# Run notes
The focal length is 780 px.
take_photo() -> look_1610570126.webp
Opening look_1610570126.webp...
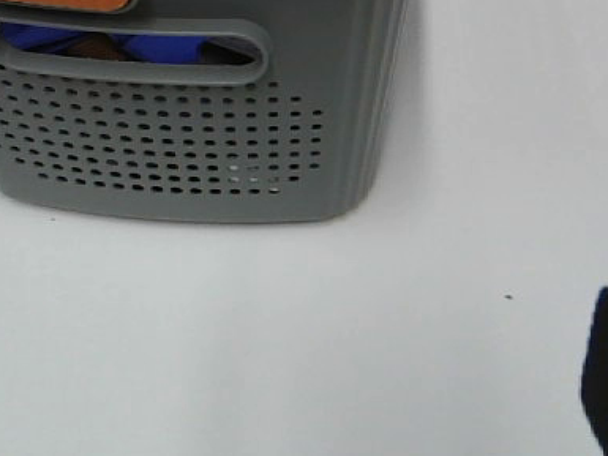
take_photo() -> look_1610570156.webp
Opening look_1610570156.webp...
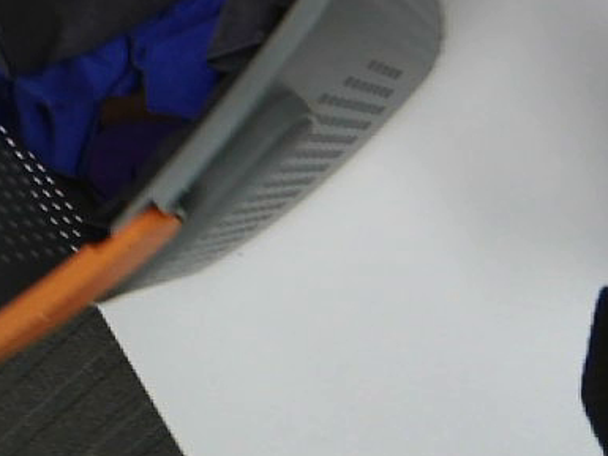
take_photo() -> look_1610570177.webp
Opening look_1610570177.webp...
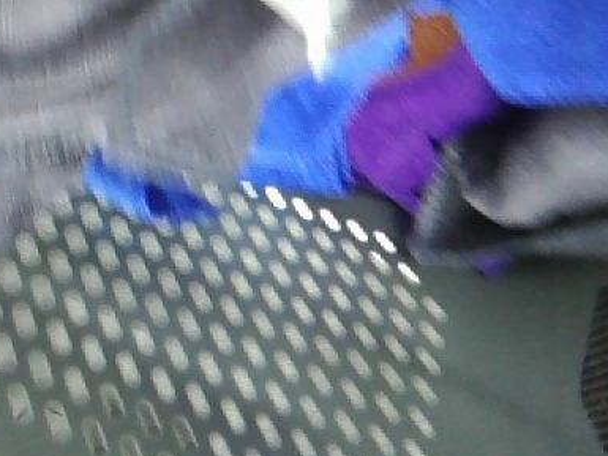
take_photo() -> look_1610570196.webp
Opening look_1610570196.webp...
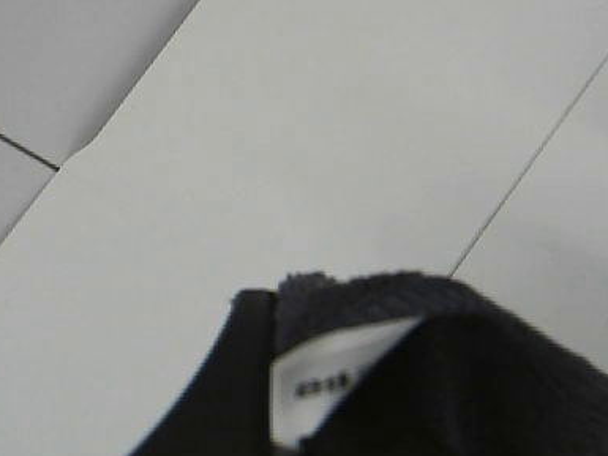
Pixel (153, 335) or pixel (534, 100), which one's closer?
pixel (534, 100)

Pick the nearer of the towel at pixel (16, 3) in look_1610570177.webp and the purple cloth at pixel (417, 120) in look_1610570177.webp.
the towel

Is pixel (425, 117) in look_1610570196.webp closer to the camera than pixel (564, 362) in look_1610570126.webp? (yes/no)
no

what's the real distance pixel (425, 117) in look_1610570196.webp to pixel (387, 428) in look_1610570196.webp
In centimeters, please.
68.9 cm

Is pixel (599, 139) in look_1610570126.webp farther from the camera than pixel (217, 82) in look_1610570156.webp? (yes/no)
yes

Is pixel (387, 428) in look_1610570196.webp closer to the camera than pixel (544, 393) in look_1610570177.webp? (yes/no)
yes

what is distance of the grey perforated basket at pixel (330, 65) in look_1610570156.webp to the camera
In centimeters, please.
28.0 cm

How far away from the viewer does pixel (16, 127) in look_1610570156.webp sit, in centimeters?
45.7 cm

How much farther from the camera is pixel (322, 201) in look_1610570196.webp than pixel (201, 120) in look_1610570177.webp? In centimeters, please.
63.8 cm

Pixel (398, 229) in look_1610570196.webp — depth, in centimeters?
71.8 cm

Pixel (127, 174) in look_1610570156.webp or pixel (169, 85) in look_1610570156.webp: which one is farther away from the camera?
pixel (127, 174) in look_1610570156.webp

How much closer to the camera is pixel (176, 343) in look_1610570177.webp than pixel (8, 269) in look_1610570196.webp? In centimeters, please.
82.9 cm

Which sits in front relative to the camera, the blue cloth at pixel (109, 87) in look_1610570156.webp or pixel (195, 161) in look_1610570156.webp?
pixel (195, 161) in look_1610570156.webp

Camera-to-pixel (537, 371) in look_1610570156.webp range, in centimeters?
39.8 cm

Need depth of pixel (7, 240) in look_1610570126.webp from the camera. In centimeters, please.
43.3 cm

